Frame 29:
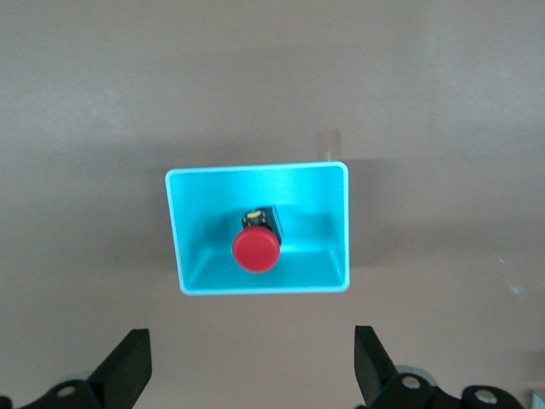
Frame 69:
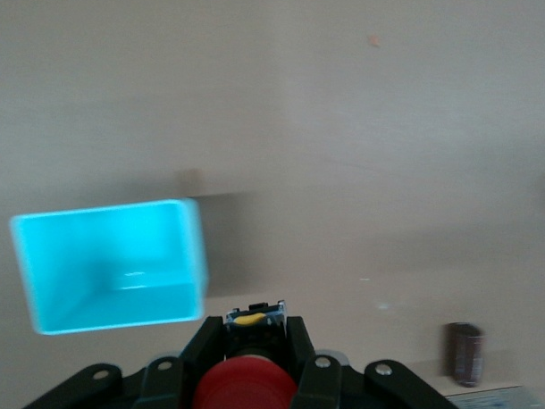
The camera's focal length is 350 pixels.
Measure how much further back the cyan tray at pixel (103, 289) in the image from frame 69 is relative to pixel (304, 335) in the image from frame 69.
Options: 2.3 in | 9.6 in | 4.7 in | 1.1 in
9.6 in
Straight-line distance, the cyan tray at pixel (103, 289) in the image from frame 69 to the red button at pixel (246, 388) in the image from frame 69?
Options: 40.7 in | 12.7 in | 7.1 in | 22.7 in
12.7 in
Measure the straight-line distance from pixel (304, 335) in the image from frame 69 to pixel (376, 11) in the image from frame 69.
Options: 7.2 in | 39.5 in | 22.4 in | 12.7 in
12.7 in
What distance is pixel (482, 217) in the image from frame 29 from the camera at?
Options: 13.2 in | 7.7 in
13.2 in
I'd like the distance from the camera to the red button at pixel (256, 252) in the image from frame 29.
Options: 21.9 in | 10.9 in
10.9 in
